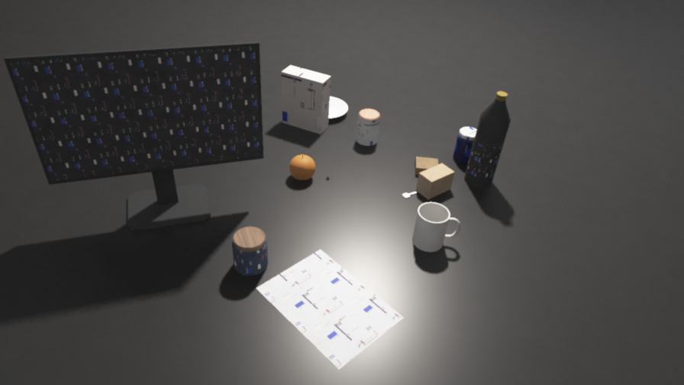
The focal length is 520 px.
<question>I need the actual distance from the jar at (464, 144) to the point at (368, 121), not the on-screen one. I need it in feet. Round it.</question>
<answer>1 foot</answer>
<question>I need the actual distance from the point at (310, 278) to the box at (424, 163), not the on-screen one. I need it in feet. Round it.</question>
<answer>2 feet</answer>
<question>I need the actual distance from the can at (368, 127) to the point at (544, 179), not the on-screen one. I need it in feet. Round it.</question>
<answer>2 feet</answer>
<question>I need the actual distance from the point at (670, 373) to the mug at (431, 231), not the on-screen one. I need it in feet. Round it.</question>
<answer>2 feet</answer>
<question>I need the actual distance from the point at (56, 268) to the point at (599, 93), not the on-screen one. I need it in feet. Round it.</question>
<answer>7 feet</answer>
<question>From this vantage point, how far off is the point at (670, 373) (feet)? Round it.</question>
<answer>4 feet</answer>
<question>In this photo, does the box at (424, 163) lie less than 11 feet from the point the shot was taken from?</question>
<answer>yes</answer>
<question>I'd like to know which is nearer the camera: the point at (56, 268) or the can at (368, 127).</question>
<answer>the point at (56, 268)</answer>
